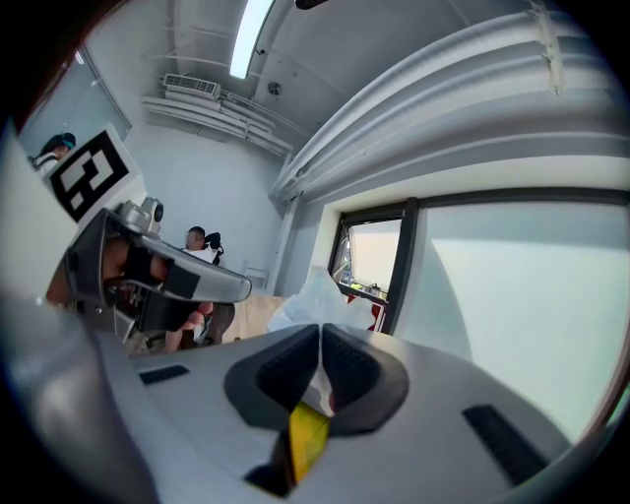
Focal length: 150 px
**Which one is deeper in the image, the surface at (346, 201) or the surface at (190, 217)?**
As for the surface at (190, 217) and the surface at (346, 201), the farther away is the surface at (190, 217).

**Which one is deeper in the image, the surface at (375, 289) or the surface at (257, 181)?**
As for the surface at (257, 181) and the surface at (375, 289), the farther away is the surface at (257, 181).

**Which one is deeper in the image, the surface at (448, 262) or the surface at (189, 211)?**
As for the surface at (189, 211) and the surface at (448, 262), the farther away is the surface at (189, 211).

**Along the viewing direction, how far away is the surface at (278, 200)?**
From where the picture was taken, the surface at (278, 200) is about 2.46 metres away.

